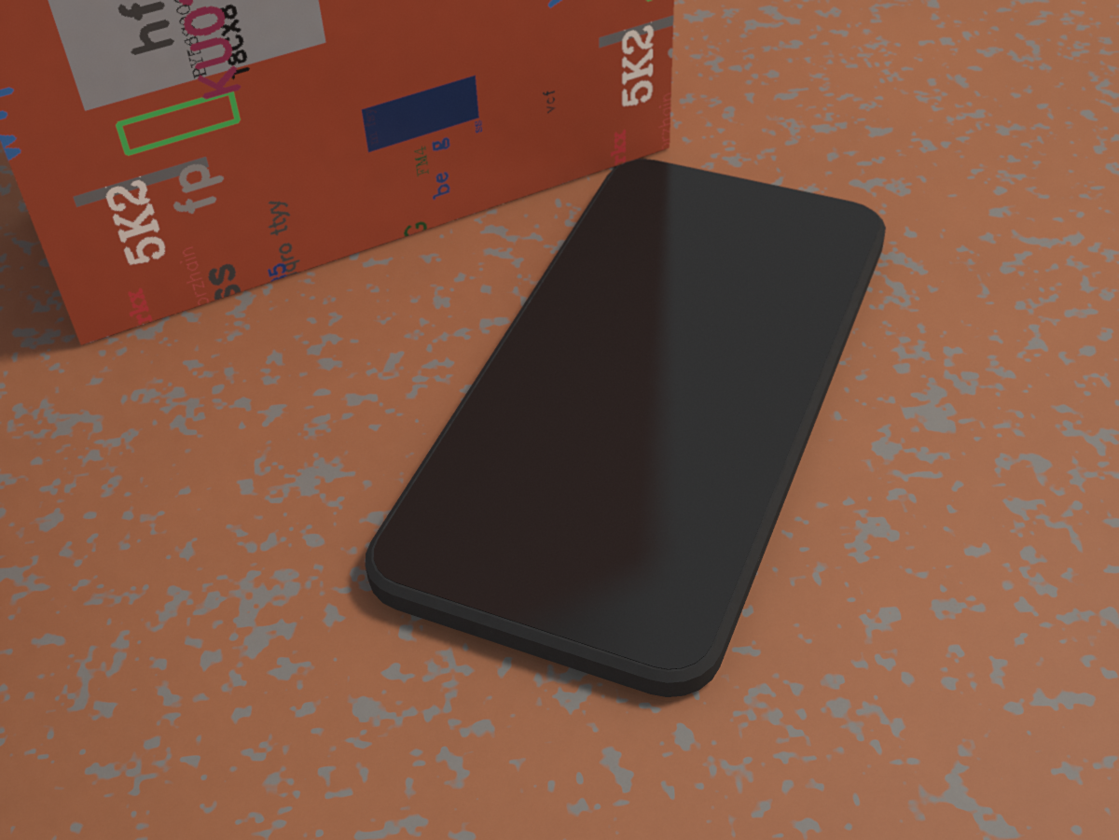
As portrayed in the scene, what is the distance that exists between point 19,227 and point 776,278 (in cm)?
20.8

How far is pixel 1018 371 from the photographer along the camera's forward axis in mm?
321

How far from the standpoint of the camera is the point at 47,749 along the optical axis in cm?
25.8

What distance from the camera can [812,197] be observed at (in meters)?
0.357

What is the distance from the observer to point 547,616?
26.6cm

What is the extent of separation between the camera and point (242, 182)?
12.94 inches

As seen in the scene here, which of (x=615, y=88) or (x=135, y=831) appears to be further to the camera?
(x=615, y=88)

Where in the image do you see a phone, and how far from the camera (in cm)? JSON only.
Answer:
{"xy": [636, 428], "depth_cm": 30.1}

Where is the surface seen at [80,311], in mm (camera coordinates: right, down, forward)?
(-118, -27, 331)

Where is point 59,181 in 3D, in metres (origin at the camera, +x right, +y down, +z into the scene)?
(-0.114, -0.054, 0.306)

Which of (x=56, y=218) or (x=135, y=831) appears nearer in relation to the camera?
(x=135, y=831)

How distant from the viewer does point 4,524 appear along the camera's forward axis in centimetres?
29.8

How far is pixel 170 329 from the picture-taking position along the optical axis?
1.120 ft

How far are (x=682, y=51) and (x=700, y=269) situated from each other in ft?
0.385

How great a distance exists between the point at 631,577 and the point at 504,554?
0.027 m

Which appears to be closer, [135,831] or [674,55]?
[135,831]

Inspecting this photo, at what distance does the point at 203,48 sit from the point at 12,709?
0.485 ft

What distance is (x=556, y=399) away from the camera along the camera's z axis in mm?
308
